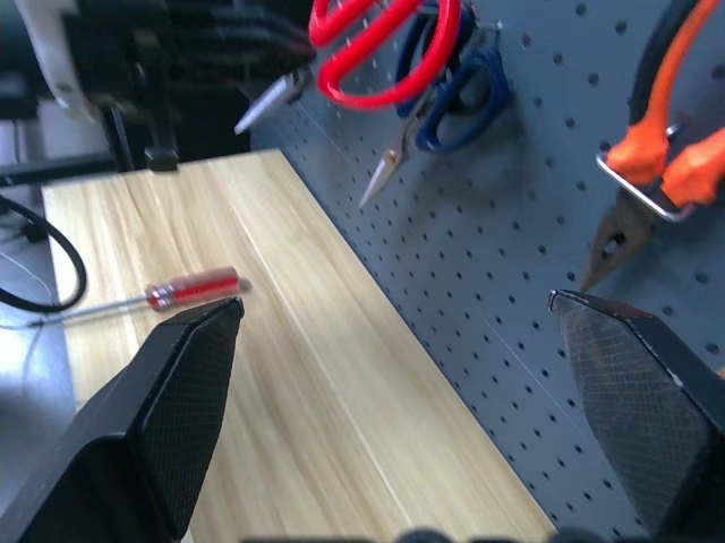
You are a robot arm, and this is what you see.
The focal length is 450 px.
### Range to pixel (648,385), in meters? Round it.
0.07

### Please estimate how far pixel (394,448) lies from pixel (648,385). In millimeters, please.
311

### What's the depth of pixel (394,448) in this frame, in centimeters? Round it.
36

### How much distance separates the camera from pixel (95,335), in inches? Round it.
15

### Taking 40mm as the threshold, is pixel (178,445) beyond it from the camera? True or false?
true

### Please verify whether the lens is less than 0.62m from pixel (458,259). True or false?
true

